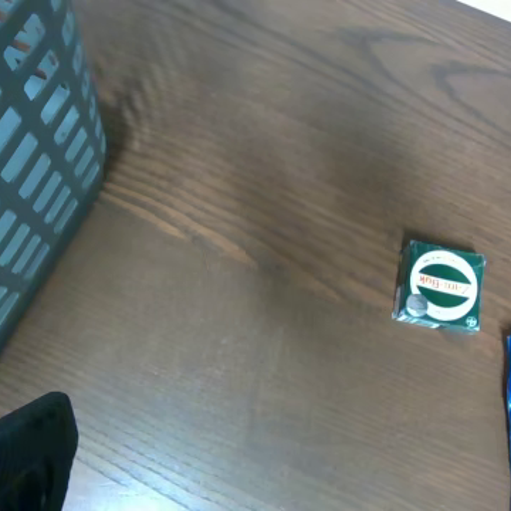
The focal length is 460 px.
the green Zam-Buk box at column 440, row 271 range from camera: 0.366 metres
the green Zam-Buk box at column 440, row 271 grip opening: 0.065 metres
